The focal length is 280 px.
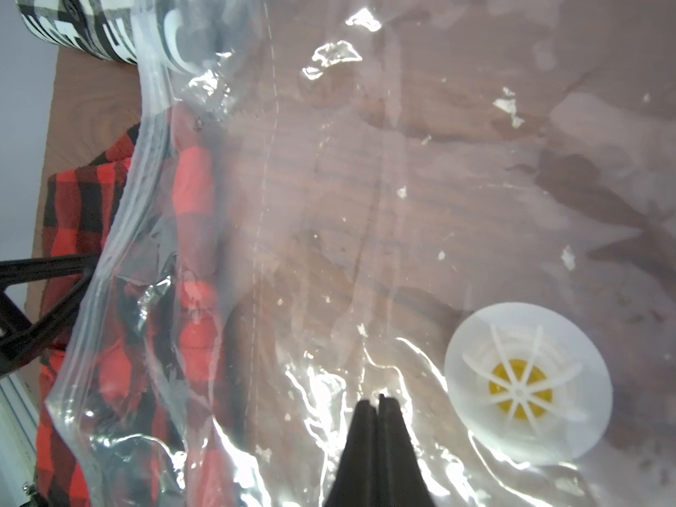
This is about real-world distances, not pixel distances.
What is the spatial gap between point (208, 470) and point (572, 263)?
0.23 metres

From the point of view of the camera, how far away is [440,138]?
133 millimetres

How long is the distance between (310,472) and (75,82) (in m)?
0.48

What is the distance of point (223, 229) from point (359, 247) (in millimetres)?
95

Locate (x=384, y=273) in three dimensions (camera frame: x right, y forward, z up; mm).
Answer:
(25, 145, -9)

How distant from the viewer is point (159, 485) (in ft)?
0.66

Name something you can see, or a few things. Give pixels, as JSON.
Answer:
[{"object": "white valve", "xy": [527, 381]}]

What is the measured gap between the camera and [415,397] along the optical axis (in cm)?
13.6

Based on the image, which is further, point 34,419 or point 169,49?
point 34,419

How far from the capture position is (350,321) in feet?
0.51

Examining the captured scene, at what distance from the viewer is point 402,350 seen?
0.14 meters

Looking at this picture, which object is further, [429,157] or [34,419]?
[34,419]

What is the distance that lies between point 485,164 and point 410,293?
6.5 cm

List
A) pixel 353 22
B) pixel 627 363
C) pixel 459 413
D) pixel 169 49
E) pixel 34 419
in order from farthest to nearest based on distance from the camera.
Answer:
pixel 34 419
pixel 169 49
pixel 353 22
pixel 459 413
pixel 627 363

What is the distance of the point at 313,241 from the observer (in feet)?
0.55

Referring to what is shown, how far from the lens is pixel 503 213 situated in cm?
11.8

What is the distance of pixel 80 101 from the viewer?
36.5 centimetres

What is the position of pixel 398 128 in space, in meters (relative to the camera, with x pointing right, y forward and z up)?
(0.032, 0.144, 0.060)
